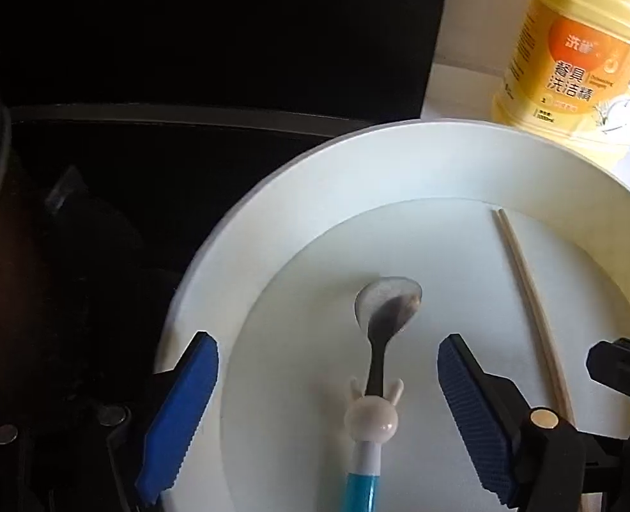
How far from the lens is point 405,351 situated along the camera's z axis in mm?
186

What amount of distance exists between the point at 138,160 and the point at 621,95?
1.275 feet

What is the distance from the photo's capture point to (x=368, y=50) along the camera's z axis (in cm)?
24.6

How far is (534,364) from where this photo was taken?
179mm

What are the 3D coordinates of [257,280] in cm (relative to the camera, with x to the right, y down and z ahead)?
(-2.9, 1.2, 19.5)

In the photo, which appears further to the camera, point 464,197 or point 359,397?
point 464,197

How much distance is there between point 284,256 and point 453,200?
113 millimetres

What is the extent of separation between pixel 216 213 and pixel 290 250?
8.1 centimetres

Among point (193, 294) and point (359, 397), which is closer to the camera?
point (193, 294)

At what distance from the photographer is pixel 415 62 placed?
247 millimetres

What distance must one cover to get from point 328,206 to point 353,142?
38mm

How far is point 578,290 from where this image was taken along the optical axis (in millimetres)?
203

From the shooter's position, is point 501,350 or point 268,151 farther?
point 268,151

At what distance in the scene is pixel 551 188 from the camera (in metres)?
0.209

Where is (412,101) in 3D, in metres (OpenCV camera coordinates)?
(0.074, -0.117, 0.275)

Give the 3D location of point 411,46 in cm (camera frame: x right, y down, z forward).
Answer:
(6.6, -14.4, 23.7)

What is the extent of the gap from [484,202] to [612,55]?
14.8 centimetres

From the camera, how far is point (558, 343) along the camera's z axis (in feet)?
0.610

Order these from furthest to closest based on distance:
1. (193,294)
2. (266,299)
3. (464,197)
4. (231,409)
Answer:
(464,197), (266,299), (231,409), (193,294)

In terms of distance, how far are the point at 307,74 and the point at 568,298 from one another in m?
0.239

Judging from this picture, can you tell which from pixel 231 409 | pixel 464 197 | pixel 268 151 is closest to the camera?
pixel 231 409

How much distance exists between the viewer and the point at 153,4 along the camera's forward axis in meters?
0.235

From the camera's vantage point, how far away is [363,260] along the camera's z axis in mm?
214
